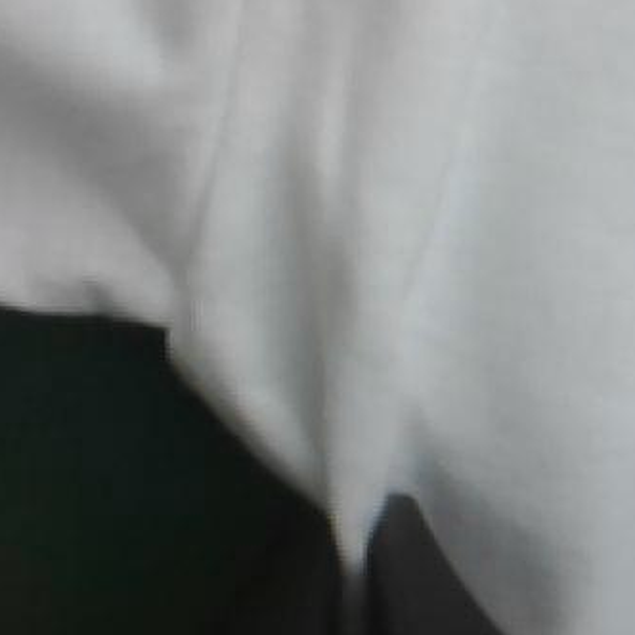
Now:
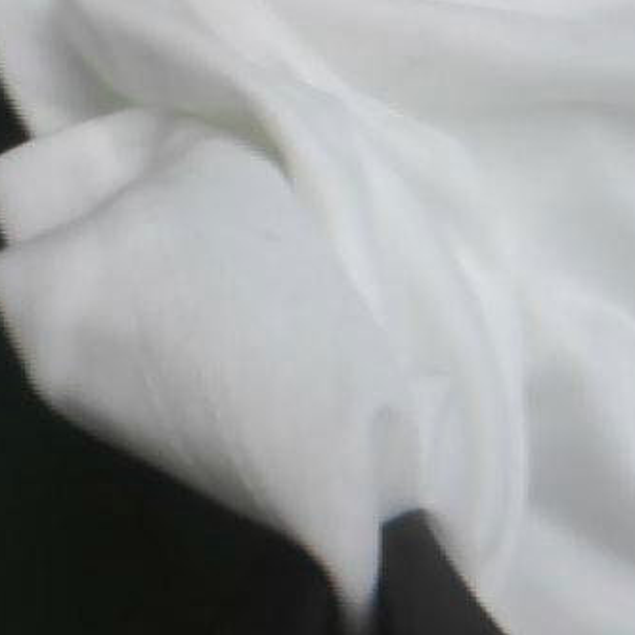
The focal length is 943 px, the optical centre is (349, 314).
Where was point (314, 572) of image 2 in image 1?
on the gripper
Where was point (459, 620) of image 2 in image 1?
on the gripper
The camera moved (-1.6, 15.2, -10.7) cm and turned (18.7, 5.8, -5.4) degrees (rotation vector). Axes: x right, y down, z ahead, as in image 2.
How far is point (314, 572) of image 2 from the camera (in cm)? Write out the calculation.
In image 1: it moves with the camera, so can't triangulate
Depth ≈ 9.5 cm
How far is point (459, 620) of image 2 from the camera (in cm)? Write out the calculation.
In image 1: it moves with the camera, so can't triangulate
Depth ≈ 8.7 cm
